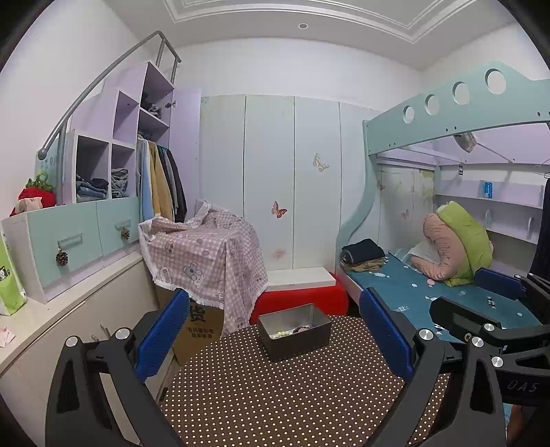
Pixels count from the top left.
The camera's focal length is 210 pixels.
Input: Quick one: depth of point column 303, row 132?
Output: It's about 5.3 feet away.
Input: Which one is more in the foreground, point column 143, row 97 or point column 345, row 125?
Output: Point column 143, row 97, by the look of it.
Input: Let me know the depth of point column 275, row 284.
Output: It's about 4.9 feet away.
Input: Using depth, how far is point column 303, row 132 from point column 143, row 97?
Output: Somewhere around 4.2 feet.
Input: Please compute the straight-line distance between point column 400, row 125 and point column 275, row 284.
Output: The distance is about 4.7 feet.
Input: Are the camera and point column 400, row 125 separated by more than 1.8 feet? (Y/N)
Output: Y.
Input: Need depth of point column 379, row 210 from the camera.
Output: Approximately 5.8 feet.
